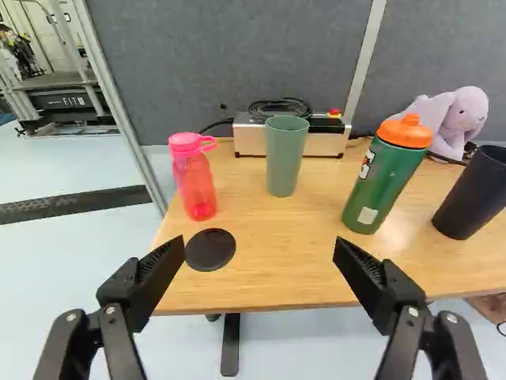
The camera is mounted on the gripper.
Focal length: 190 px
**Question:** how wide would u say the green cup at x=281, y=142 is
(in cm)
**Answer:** 7.1 centimetres

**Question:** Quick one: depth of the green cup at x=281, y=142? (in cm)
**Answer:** 35.4 centimetres

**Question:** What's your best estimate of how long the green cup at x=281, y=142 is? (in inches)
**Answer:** 7.0 inches

